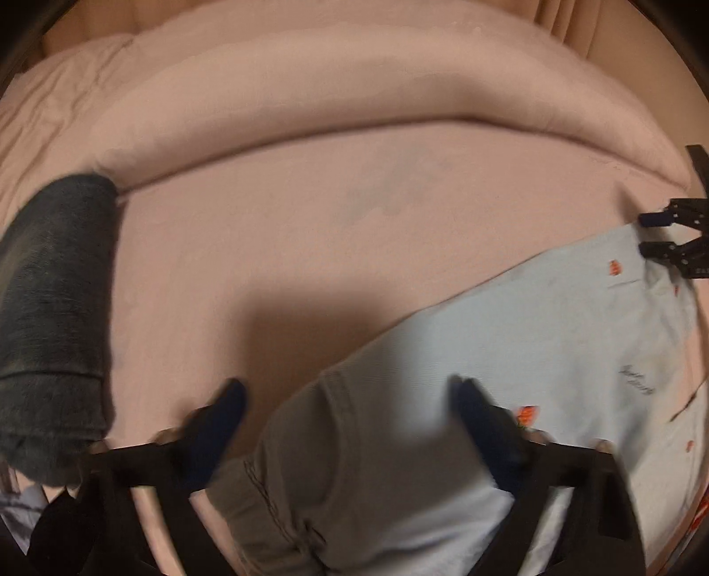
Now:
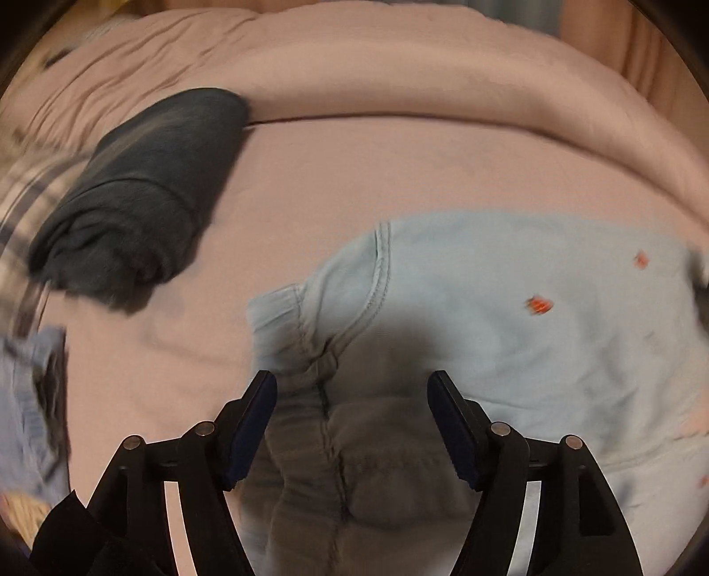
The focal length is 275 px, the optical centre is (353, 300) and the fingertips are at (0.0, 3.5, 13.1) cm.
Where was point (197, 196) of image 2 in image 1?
[84, 356]
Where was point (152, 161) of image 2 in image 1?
[22, 338]
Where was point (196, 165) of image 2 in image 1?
[66, 314]
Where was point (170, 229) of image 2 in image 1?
[76, 409]
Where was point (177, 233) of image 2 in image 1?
[85, 407]
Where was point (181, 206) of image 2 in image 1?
[73, 378]
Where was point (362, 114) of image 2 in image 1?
[244, 147]
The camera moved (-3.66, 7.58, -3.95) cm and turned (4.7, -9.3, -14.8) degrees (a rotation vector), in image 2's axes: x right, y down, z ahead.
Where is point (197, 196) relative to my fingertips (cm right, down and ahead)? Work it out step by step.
Same point in image 1: (84, 356)
Lens distortion: too large to triangulate
Depth by eye ≈ 18.2 cm
Right of the camera ≈ -12.4 cm
Down from the camera ≈ -8.3 cm
From the fingertips = (right, down, depth) − fingertips = (-12.4, -8.3, 18.2) − (0.0, 3.5, 13.1) = (-12.4, -11.8, 5.1) cm
Between the fingers? no
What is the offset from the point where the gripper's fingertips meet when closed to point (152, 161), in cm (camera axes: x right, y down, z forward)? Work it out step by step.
Same point in image 1: (22, 338)
Lens distortion: too large to triangulate
Depth by eye ≈ 14.1 cm
Right of the camera ≈ -14.6 cm
Down from the camera ≈ -10.2 cm
From the fingertips = (right, down, depth) − fingertips = (-14.6, -10.2, 14.1) − (0.0, 3.5, 13.1) = (-14.6, -13.7, 1.0) cm
Between the fingers? no
